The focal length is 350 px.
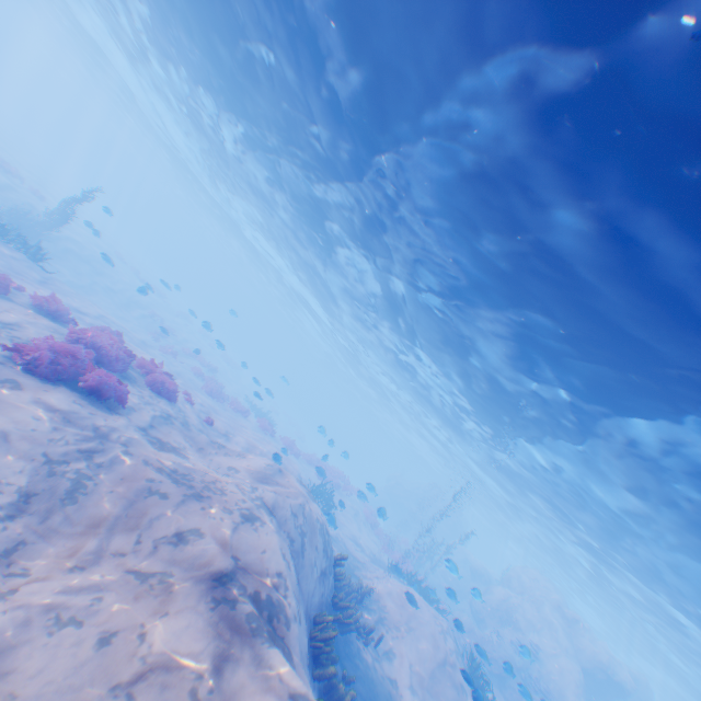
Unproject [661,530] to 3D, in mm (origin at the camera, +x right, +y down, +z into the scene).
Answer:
(13767, 7988, 15539)

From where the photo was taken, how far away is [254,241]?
138ft

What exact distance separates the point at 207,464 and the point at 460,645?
2234 cm

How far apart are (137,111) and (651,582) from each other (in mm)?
63469

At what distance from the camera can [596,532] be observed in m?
22.0

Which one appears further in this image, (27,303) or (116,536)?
(27,303)

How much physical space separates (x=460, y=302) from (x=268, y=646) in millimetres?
13512

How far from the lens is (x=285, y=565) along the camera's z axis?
6.43m

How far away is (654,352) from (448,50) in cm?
898

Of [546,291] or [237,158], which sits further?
[237,158]

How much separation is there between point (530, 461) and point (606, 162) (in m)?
19.6

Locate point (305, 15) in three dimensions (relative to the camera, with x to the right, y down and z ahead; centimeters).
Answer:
(-135, -990, 1038)

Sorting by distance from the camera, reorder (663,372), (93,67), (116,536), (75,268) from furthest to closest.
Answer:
(93,67), (75,268), (663,372), (116,536)

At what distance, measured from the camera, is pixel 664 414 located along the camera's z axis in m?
10.5

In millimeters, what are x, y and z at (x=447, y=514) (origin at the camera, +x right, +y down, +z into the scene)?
(7774, 13132, 28109)

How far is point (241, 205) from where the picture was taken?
3406cm

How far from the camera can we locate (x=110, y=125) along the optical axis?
258 ft

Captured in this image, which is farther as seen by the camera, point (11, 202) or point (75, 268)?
point (75, 268)

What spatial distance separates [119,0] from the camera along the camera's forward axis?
2092 centimetres

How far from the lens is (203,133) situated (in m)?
26.9

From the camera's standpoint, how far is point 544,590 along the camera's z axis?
98.5ft

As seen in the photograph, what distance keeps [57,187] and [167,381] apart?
43.2 metres

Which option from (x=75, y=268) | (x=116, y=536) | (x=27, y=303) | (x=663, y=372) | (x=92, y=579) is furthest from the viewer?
(x=75, y=268)
